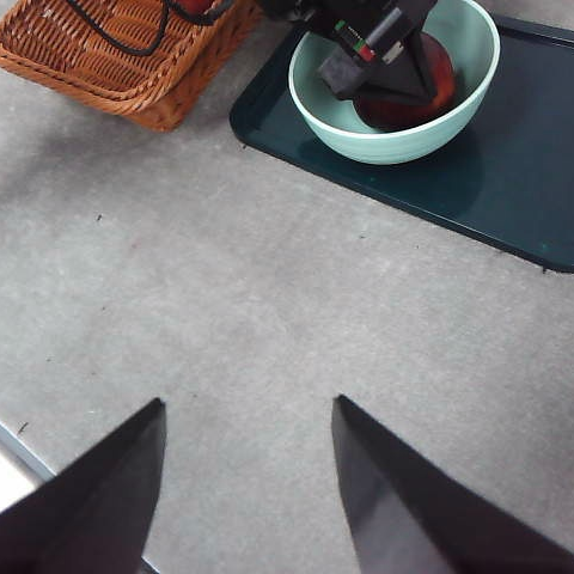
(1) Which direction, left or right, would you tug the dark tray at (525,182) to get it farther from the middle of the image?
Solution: right
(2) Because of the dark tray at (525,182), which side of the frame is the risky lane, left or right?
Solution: right
